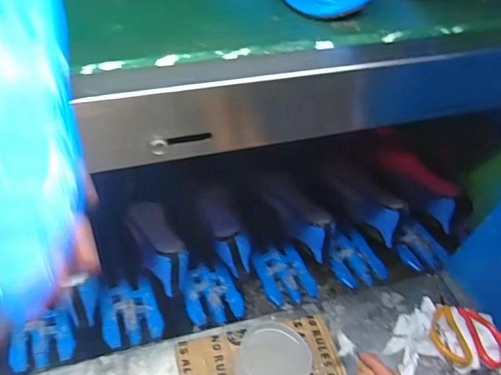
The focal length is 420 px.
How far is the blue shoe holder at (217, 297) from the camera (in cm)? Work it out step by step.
Endpoints: (204, 265), (204, 328)
Physical size ≈ 10.8 cm
Size in the image = 328 - 265 = 63 px
Depth = focal length · physical size / size in the image = 420 · 10.8 / 63 = 72.0 cm
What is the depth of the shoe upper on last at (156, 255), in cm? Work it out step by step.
Endpoints: (130, 205), (181, 290)
Physical size ≈ 17.1 cm
Size in the image = √((181 - 130)² + (290 - 205)²) = 99 px
Depth = focal length · physical size / size in the image = 420 · 17.1 / 99 = 72.5 cm
